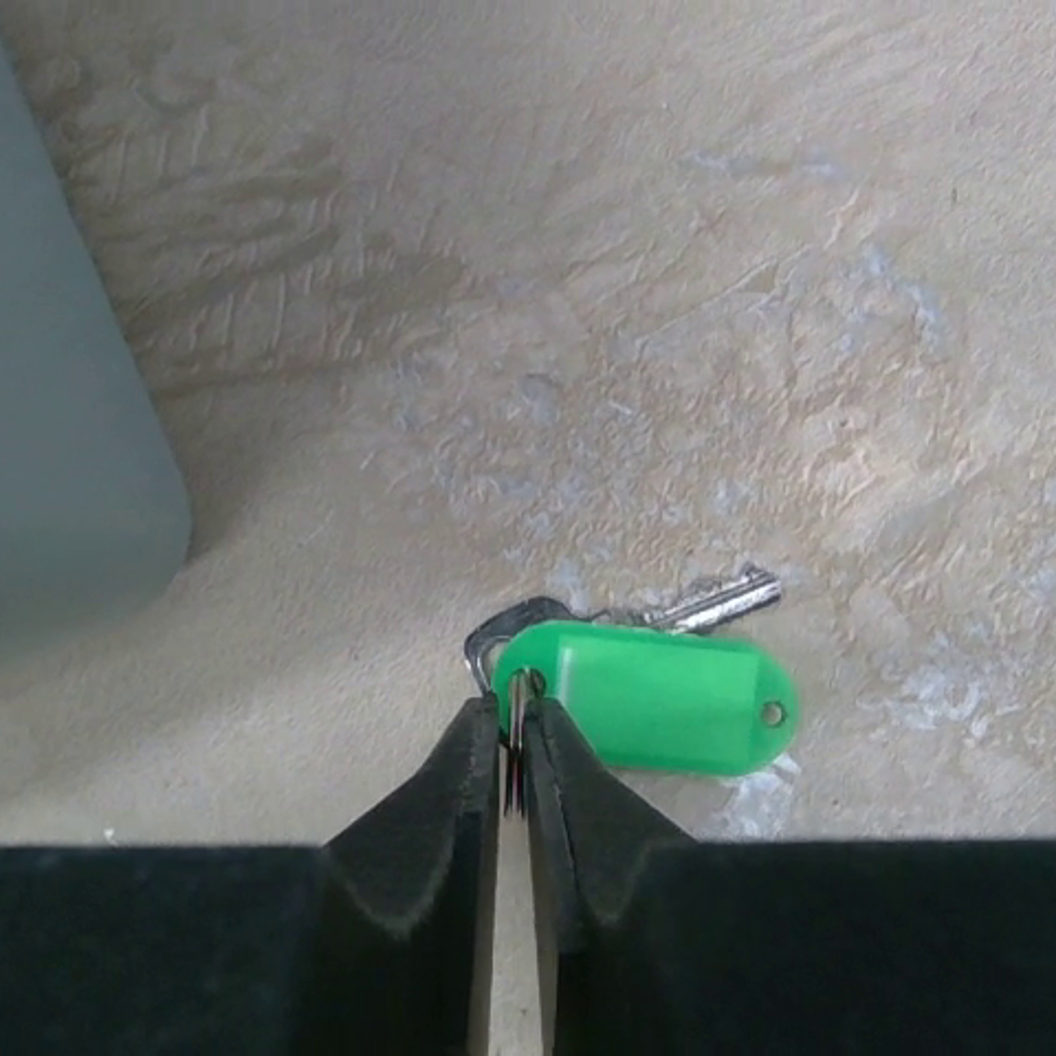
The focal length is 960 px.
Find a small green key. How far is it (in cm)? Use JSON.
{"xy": [680, 702], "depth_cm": 15.1}
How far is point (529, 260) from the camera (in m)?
0.16
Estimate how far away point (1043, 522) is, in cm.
15.4
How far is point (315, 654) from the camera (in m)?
0.16
